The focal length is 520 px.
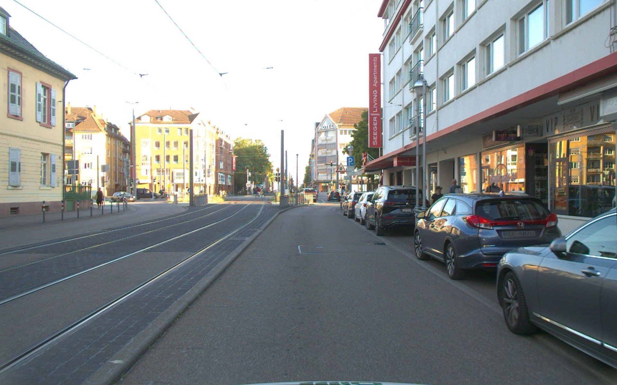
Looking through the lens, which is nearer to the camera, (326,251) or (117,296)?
(117,296)

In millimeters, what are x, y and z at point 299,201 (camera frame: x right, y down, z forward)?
(-1323, 1052, 49319)

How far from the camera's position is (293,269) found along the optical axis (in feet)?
33.3

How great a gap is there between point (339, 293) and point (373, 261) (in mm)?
3785

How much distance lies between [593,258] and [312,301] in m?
3.79

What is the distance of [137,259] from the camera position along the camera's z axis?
11066 millimetres

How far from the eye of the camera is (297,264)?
1097 centimetres

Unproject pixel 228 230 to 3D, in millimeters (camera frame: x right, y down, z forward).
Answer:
(-3171, 1453, 19299)

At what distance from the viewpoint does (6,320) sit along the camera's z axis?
584 centimetres

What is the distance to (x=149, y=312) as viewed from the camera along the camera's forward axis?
6.27 meters

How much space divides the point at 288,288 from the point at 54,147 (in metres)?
30.8

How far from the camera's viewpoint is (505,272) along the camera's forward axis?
6.10 meters

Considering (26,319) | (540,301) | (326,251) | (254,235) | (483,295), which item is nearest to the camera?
(540,301)

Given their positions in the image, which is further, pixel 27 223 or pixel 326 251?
pixel 27 223

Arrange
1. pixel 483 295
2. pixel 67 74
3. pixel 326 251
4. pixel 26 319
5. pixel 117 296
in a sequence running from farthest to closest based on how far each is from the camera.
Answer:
pixel 67 74, pixel 326 251, pixel 483 295, pixel 117 296, pixel 26 319

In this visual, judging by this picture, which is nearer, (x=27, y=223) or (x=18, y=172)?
(x=27, y=223)

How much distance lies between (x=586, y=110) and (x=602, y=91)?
303cm

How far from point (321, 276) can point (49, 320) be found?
473 cm

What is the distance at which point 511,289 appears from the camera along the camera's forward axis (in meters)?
5.99

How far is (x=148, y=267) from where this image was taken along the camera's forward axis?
984 centimetres

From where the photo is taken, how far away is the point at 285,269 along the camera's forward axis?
1012 cm

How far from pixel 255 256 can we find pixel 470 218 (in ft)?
17.7

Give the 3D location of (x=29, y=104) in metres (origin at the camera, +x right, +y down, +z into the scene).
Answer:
(-16.82, -4.80, 30.67)
